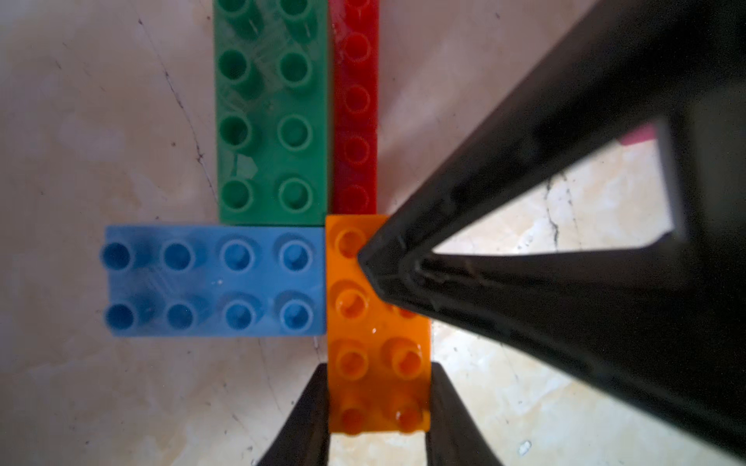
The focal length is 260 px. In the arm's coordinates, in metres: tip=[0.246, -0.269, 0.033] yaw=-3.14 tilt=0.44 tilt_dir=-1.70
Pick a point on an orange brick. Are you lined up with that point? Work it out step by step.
Orange brick: at (377, 335)
Spot straight below the gripper: (376, 378)
Offset right in the image ≈ -0.001 m
Offset up in the image ≈ 0.022 m
Image right, in the arm's axes = (cos(yaw), sin(yaw)) = (cos(-3.14), sin(-3.14)) = (-1.000, -0.002)
Image up, in the arm's axes = (-sin(yaw), cos(yaw)) = (0.002, -1.000)
Move = offset right · image right + offset up · image up = -0.001 · (-1.000, -0.002) + 0.022 · (0.002, -1.000) = (0.001, -0.022) m
New position = tip + move = (0.246, -0.269) + (0.001, -0.022) = (0.247, -0.291) m
Distance to move = √(0.001² + (-0.022)²) = 0.022 m
Lined up (within 0.02 m)? 0.022 ≥ 0.02, so no
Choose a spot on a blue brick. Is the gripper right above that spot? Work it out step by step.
Blue brick: at (195, 280)
Spot straight below the gripper: (376, 378)
Offset right in the image ≈ -0.053 m
Offset up in the image ≈ 0.038 m
Image right, in the arm's axes = (cos(yaw), sin(yaw)) = (cos(-3.14), sin(-3.14)) = (-1.000, -0.002)
Image up, in the arm's axes = (-sin(yaw), cos(yaw)) = (0.002, -1.000)
Move = offset right · image right + offset up · image up = -0.053 · (-1.000, -0.002) + 0.038 · (0.002, -1.000) = (0.053, -0.038) m
New position = tip + move = (0.246, -0.269) + (0.053, -0.038) = (0.299, -0.307) m
Distance to move = √(0.053² + (-0.038)²) = 0.065 m
Lined up (within 0.02 m)? 0.065 ≥ 0.02, so no
